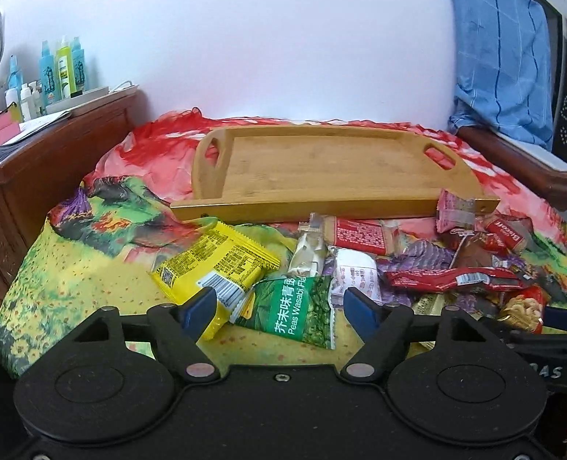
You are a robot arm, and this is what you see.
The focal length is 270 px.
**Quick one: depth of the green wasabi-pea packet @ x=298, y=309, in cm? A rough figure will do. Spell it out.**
seventeen centimetres

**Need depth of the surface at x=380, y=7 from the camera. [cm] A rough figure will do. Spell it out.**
fifty-two centimetres

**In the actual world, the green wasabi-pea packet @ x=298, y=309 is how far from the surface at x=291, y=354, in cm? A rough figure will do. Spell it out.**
three centimetres

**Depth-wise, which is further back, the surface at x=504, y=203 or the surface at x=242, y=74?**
the surface at x=242, y=74

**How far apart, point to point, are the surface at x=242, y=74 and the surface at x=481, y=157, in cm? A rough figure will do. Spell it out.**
sixty-four centimetres

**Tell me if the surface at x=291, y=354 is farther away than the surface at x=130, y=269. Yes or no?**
no

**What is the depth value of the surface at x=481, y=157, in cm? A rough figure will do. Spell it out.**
fifty centimetres

